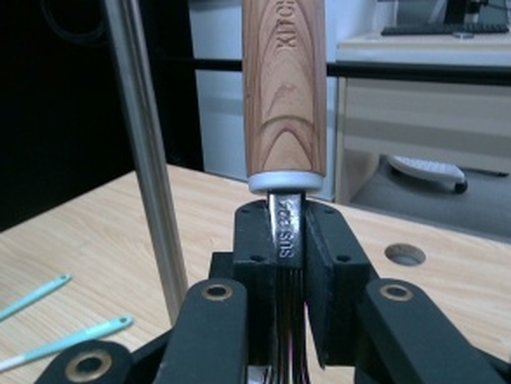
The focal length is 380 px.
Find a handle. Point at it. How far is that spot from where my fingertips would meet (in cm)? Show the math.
Where the fingertips would meet: at (282, 230), depth ≈ 11.2 cm
Handle: at (282, 21), depth ≈ 9.9 cm
Ahead = object depth - fingertip depth = 9.9 - 11.2 = -1.3 cm
Right of the fingertips ≈ -0.1 cm
Down from the fingertips ≈ -5.5 cm
Straight-line distance = sqrt(ahead^2 + right^2 + down^2) = sqrt((-1.3)^2 + (-0.1)^2 + (-5.5)^2) = 5.7 cm
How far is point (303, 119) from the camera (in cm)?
10.2
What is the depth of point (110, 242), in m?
0.552
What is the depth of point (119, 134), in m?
1.806
